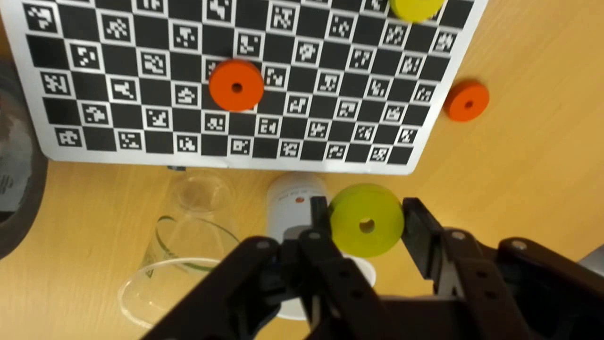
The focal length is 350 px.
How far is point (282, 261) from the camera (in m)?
0.118
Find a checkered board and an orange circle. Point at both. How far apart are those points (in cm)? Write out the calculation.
Checkered board: pixel (118, 58), depth ~ 21.8 cm
Orange circle: pixel (236, 78), depth ~ 22.9 cm
Difference in the image plane ~ 7.3 cm
Depth difference = 22.9 - 21.8 = 1.1 cm
Total distance = sqrt(difference in the image plane**2 + depth difference**2) = sqrt(7.3**2 + 1.1**2) = 7.4 cm
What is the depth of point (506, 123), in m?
0.327
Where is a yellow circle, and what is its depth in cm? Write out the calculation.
Location: (359, 225)
Opposite edges: (362, 184), (371, 256)
Size in the image = sqrt((371 - 362)**2 + (256 - 184)**2) = 73 px
Real size ~ 3.5 cm
Distance from the camera = focal length * real size / size in the image = 350 * 3.5 / 73 = 16.8 cm
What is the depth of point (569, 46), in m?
0.285
